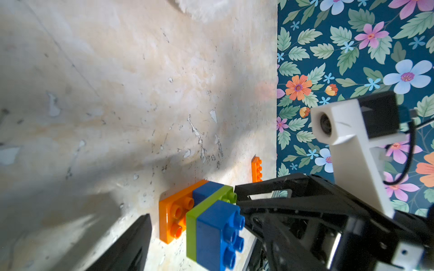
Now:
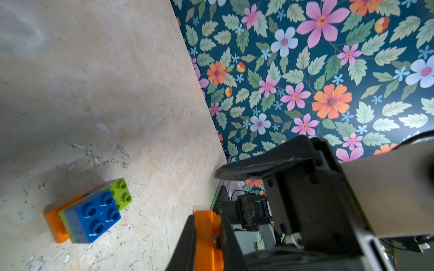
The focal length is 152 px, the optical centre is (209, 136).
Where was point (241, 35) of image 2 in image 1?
[347, 54]
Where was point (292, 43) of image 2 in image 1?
[420, 81]
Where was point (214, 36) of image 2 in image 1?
[311, 47]
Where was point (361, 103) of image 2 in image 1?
out of view
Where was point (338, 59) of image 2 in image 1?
out of view
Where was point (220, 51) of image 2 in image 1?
[312, 64]
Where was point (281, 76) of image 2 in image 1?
hidden
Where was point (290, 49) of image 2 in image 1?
[413, 88]
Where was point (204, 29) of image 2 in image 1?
[302, 37]
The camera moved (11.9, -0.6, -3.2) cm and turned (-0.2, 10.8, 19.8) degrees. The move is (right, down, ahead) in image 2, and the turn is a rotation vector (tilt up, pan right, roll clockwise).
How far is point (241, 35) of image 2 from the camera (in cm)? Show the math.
Same point in image 1: (347, 54)
Lens distortion: small, but non-square pixels can throw off triangulation
Depth by eye ≈ 60.2 cm
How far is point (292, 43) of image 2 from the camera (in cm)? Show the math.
Same point in image 1: (420, 81)
Lens distortion: small, but non-square pixels can throw off triangulation
Depth by eye ≈ 56.1 cm
